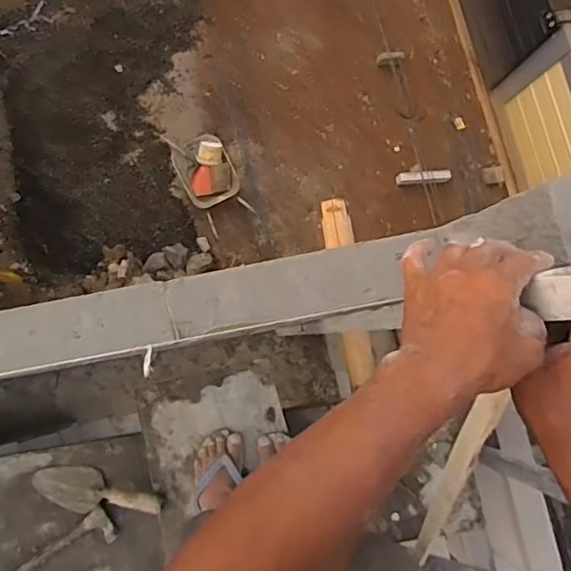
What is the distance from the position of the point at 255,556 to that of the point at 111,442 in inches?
42.20

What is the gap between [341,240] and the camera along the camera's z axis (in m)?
1.442

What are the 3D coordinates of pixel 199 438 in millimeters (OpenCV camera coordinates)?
(-196, 328, 1259)

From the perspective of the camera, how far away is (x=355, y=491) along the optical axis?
0.354 m

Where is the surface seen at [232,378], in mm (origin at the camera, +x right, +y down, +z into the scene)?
(-127, 202, 1279)

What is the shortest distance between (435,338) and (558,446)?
0.120 metres

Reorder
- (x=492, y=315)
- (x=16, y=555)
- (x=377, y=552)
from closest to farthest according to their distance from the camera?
(x=492, y=315) < (x=377, y=552) < (x=16, y=555)

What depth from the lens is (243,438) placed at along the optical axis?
4.075ft

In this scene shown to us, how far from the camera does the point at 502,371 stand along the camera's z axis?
0.394 m

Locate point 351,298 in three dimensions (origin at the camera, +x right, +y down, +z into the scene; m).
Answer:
(0.071, 0.011, 0.665)

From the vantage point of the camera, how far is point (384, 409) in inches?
14.82

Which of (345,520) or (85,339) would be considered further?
(85,339)

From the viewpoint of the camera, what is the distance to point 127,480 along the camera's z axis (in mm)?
1292

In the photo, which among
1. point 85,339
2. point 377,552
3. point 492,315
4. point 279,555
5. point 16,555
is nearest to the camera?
point 279,555

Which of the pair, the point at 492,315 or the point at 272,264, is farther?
the point at 272,264

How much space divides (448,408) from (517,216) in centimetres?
23.8

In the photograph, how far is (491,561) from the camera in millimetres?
1725

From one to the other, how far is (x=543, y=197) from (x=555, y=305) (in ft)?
0.415

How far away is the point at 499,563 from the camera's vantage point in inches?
66.84

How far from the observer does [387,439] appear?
36.4 cm

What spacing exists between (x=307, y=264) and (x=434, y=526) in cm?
50.2

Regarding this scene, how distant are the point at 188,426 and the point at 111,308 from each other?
680mm
